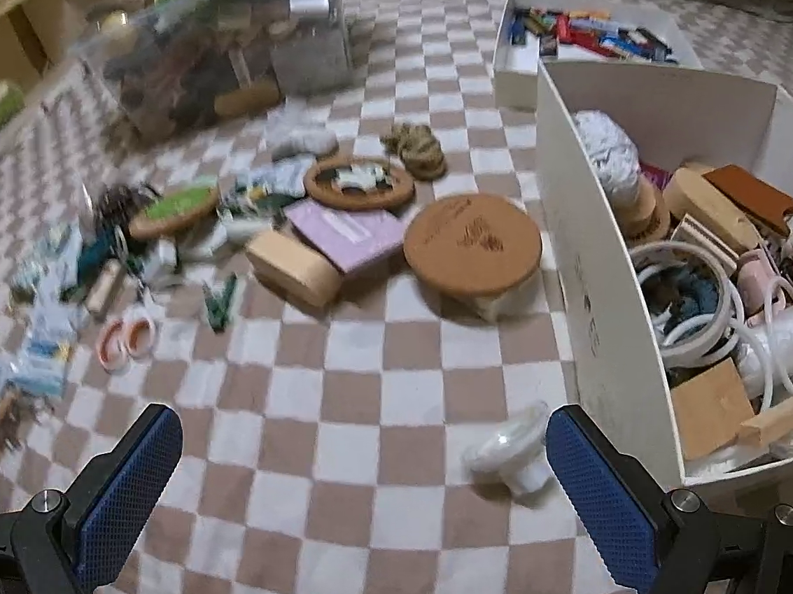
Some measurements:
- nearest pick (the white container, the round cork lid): white container
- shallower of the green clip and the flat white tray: green clip
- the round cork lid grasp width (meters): 0.095
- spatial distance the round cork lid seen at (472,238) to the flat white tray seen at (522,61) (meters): 0.354
